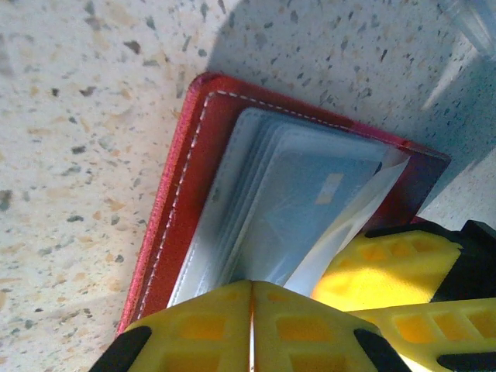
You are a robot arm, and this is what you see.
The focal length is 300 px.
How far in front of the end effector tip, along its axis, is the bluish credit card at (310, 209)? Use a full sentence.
The approach depth from the fingertips to the bluish credit card at (310, 209) is about 0.019 m.

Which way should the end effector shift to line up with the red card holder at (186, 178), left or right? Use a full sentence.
Relative to the end effector, the red card holder at (186, 178) falls on the left.

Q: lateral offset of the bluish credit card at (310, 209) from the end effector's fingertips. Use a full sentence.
The horizontal offset in the image from the tool tip to the bluish credit card at (310, 209) is 0.019 m right.

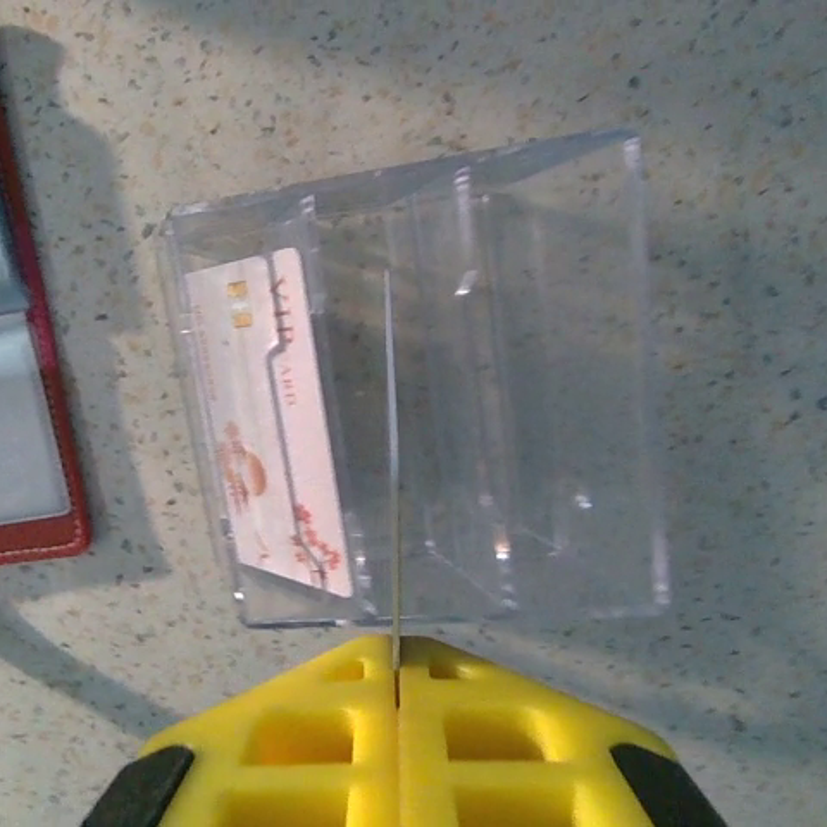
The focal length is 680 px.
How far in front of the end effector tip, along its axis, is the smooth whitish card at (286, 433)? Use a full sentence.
The approach depth from the fingertips to the smooth whitish card at (286, 433) is about 0.082 m.

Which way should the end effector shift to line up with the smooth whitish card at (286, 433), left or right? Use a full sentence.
Relative to the end effector, the smooth whitish card at (286, 433) falls on the left.

